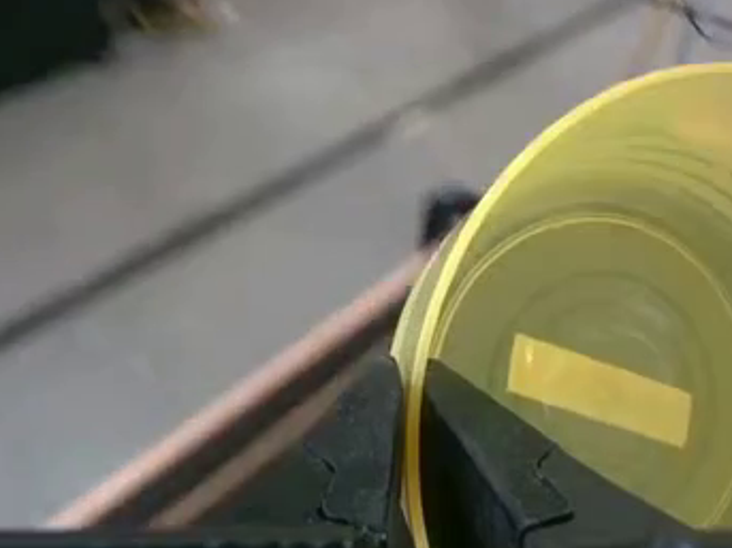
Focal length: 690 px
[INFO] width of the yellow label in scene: 1.4 centimeters.
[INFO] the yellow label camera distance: 15.6 centimeters.
